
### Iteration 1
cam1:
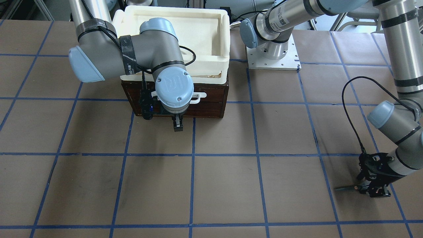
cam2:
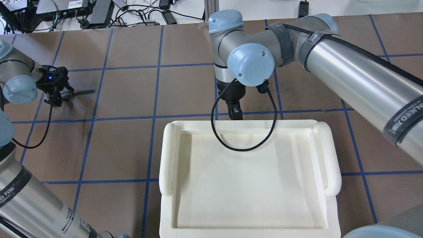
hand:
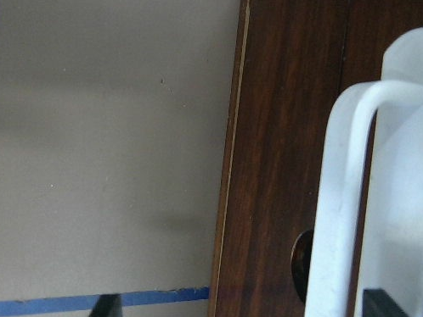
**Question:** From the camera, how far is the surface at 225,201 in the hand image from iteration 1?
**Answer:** around 11.1 in

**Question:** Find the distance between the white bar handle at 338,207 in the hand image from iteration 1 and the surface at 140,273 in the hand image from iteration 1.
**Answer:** around 7.3 in


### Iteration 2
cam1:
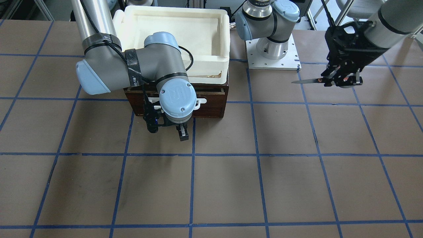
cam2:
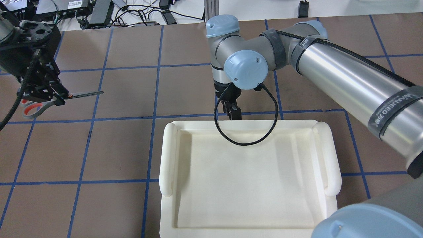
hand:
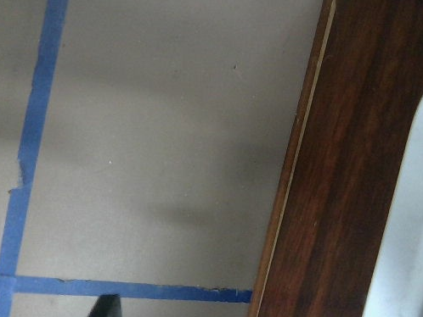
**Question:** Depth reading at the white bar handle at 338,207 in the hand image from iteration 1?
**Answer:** around 5.0 in

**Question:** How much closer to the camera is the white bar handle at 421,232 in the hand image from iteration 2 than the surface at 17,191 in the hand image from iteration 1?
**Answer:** 4.3 in

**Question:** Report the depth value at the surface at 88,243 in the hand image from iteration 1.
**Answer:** around 10.2 in

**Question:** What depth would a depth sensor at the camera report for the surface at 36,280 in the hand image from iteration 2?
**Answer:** around 8.9 in

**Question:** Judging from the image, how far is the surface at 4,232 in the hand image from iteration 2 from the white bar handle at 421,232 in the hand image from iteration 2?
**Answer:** around 8.0 in

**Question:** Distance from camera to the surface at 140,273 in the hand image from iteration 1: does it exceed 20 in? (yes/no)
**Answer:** no

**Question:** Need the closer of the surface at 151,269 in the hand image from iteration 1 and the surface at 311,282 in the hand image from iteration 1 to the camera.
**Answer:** the surface at 311,282 in the hand image from iteration 1

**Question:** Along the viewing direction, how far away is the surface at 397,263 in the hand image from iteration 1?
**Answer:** around 5.5 in

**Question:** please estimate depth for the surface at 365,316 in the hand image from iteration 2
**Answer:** around 5.7 in

